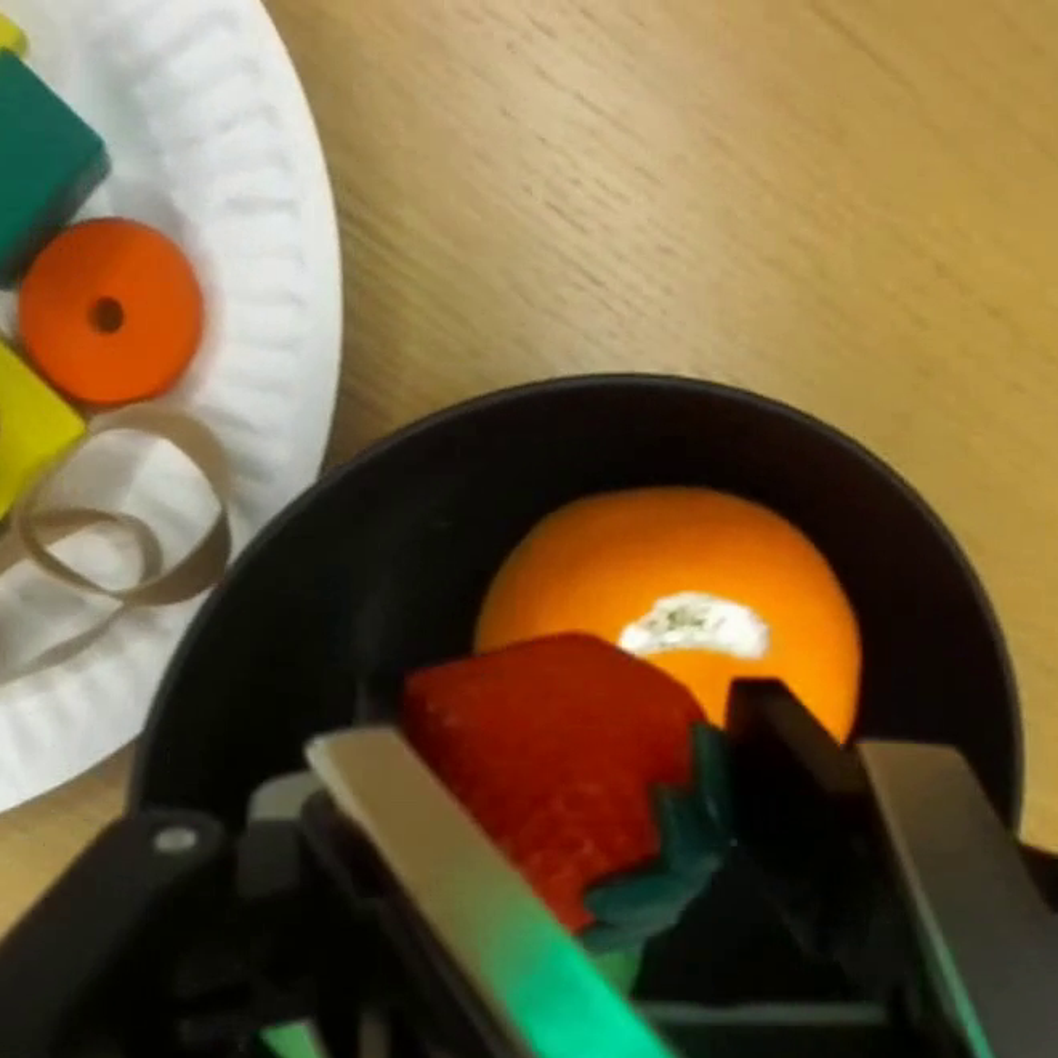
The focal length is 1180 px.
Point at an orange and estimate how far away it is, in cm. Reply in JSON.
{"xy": [651, 561], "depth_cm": 21.4}
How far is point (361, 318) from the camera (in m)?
0.256
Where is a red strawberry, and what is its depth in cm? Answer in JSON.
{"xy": [539, 744], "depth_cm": 14.2}
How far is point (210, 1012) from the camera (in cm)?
11.2
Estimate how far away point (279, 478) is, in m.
0.250
